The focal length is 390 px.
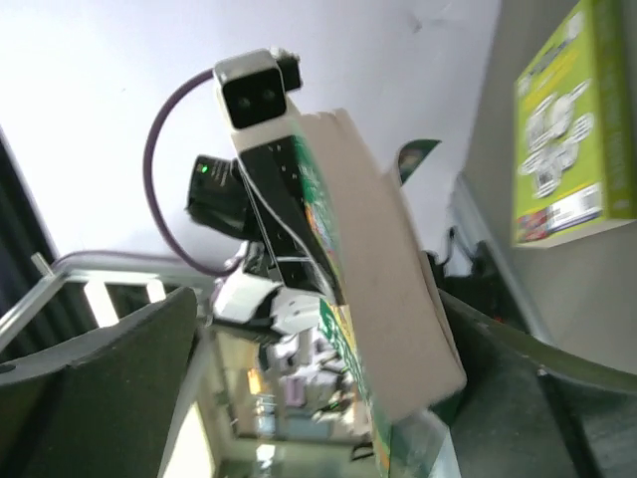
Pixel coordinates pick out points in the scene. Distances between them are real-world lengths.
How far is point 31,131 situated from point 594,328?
100.5 cm

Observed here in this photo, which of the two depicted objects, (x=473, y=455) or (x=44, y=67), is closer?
(x=473, y=455)

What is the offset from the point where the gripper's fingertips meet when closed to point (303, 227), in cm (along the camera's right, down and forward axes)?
(-0.5, -2.9, 8.0)

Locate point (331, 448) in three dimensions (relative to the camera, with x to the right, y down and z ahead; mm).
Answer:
(146, 2211, 4152)

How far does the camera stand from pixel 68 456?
0.07m

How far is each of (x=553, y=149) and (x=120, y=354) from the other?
391 mm

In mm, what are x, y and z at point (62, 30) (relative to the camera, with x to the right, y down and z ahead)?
(-446, -369, 671)

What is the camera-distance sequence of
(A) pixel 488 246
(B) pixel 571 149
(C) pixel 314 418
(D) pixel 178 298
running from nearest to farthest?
(D) pixel 178 298
(B) pixel 571 149
(A) pixel 488 246
(C) pixel 314 418

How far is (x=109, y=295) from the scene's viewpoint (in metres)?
1.01

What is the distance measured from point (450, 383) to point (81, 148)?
0.93 metres

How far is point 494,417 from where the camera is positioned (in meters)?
0.09

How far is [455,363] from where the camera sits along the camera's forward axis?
0.09 meters

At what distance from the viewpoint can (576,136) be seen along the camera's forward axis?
322 millimetres

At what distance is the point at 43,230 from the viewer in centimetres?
96.8

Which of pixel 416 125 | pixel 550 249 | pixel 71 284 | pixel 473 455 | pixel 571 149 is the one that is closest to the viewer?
pixel 473 455

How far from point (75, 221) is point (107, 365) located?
1014 millimetres

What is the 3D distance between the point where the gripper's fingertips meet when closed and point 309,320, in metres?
0.46

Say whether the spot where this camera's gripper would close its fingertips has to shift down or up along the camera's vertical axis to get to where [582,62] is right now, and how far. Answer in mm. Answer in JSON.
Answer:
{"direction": "up", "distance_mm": 169}

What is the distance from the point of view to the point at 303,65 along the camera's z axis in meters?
0.66

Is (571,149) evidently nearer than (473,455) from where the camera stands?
No

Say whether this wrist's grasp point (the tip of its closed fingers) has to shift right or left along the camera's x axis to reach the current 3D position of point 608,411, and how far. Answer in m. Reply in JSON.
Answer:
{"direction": "right", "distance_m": 0.046}

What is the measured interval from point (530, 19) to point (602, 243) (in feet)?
1.02

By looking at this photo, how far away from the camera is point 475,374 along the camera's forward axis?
100 mm

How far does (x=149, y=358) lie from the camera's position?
10.7 centimetres

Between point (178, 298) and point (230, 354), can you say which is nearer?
point (178, 298)

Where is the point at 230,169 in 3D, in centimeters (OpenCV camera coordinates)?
(-7.6, -6.3, 33.7)

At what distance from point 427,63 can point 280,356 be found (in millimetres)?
741
